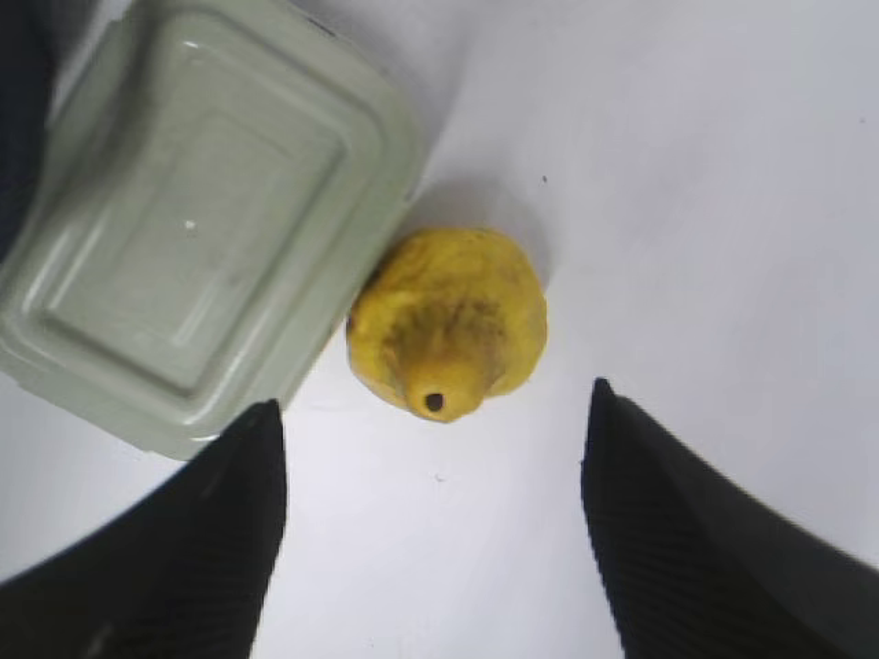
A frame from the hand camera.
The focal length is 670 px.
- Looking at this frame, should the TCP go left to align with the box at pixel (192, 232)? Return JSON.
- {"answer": true}
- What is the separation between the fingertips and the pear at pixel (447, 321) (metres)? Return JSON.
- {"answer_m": 0.088}
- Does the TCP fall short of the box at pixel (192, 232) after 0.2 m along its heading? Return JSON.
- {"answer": false}
